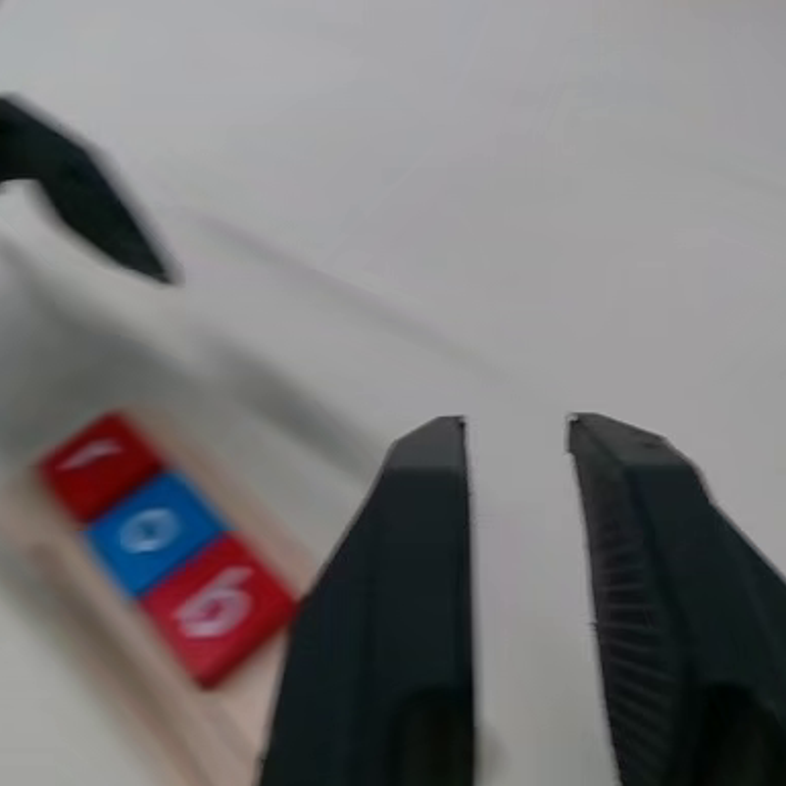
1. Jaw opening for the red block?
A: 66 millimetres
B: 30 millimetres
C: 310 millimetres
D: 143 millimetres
B: 30 millimetres
